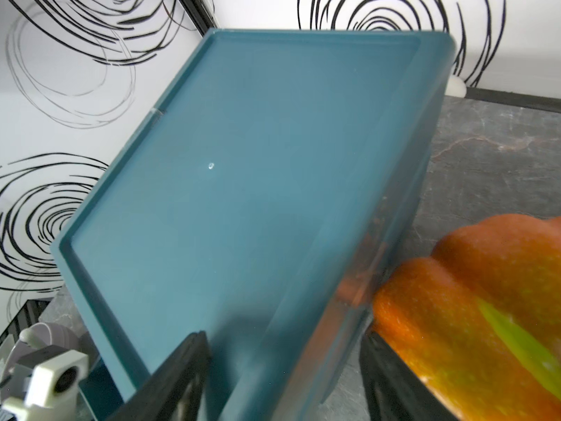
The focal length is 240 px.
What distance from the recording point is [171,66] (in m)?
0.58

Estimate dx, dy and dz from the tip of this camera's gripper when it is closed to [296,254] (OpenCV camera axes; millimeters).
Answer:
(5, -34, 1)

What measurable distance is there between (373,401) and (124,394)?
0.324 feet

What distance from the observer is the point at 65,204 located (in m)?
0.53

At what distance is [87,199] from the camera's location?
176mm

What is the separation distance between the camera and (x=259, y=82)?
0.486 ft

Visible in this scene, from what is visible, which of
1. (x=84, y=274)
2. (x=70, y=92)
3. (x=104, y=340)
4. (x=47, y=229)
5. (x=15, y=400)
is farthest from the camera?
(x=47, y=229)

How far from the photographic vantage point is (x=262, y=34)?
0.17m

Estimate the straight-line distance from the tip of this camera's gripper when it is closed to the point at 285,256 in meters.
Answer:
0.03

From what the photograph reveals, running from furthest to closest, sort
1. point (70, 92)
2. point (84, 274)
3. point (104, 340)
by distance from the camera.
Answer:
point (70, 92)
point (84, 274)
point (104, 340)

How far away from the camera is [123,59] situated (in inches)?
19.96

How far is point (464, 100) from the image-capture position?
0.32 m

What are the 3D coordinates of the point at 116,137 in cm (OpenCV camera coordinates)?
(-38.2, -15.8, 55.1)

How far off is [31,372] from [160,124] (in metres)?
0.23

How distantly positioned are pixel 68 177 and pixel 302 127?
0.61 meters

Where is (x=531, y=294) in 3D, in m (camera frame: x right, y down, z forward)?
(0.141, 0.044, 0.130)

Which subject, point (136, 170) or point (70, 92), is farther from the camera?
point (70, 92)

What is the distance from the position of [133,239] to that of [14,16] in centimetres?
52.1

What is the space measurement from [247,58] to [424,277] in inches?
7.59

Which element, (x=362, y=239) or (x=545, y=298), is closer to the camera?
(x=362, y=239)

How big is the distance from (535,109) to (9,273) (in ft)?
3.11

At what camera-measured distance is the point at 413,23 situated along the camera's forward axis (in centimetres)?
33.4

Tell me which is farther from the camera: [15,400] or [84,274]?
[15,400]

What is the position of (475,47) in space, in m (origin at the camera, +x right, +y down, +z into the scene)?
(0.261, -0.204, 0.311)

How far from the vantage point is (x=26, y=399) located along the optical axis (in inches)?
7.90

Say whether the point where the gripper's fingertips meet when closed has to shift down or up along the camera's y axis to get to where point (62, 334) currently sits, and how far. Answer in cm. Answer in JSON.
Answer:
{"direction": "down", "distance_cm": 14.0}

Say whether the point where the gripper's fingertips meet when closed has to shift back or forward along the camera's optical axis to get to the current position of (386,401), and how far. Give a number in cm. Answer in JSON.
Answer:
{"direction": "back", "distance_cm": 1.9}
